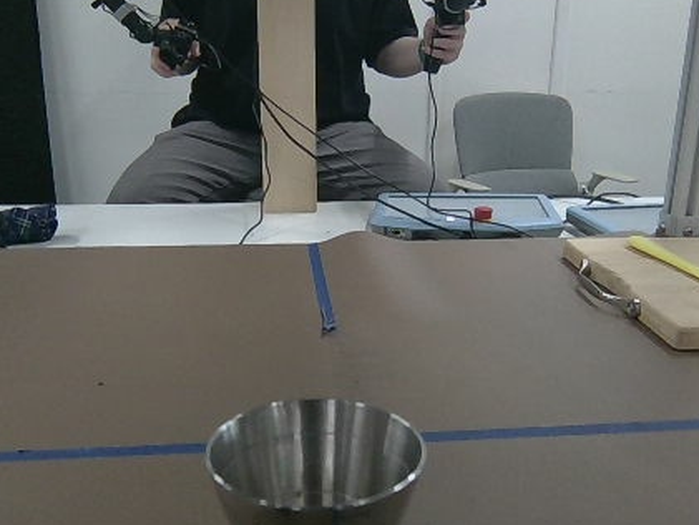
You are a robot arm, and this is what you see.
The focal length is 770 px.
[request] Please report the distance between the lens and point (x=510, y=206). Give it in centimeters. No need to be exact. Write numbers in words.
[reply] One hundred twenty-nine centimetres
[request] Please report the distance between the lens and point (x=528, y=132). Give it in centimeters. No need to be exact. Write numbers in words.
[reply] Two hundred fifty-two centimetres
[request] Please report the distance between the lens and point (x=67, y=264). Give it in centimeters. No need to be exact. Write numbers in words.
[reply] Seventy-one centimetres
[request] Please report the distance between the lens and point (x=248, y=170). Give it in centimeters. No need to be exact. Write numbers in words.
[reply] One hundred sixty-six centimetres
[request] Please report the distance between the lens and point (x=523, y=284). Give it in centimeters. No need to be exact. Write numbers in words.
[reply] Sixty-six centimetres
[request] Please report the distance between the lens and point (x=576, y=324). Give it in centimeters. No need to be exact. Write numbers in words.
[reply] Fifty-seven centimetres
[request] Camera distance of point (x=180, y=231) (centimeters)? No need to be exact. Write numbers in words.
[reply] One hundred twenty-six centimetres
